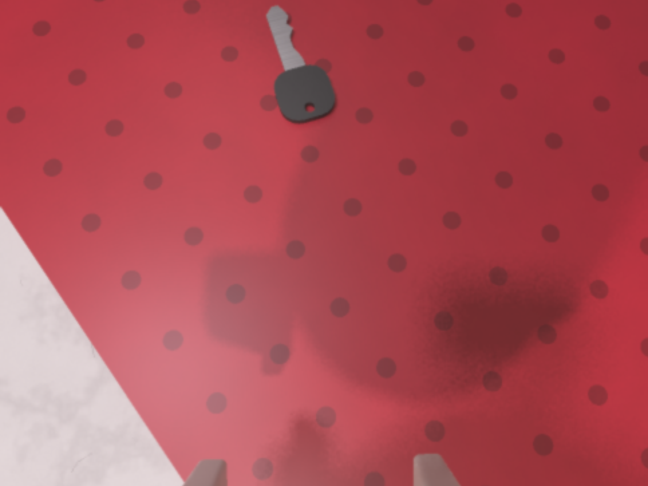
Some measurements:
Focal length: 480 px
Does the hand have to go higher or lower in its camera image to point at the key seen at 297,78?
Up
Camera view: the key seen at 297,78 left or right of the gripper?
Left
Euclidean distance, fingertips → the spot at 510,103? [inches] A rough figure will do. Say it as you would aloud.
Six inches
